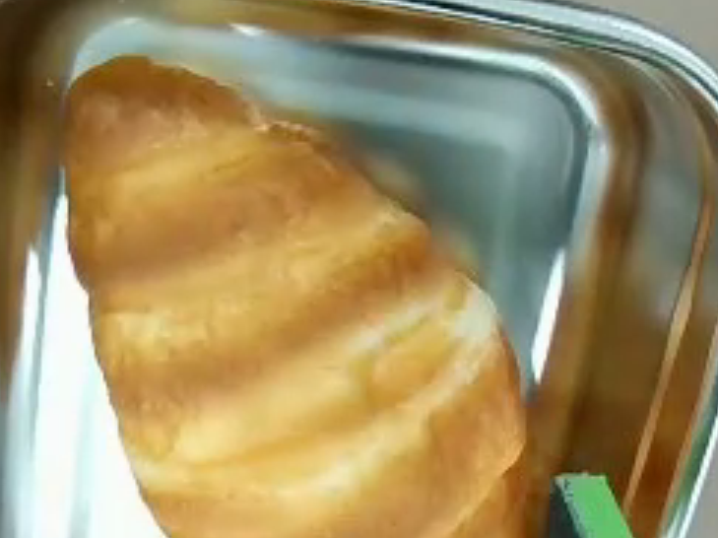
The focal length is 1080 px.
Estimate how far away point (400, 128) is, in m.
0.189
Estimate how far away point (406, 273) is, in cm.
16.2
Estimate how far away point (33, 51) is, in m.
0.185
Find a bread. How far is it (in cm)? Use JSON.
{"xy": [314, 388], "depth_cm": 15.7}
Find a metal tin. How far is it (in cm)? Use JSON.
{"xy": [565, 140], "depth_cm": 18.5}
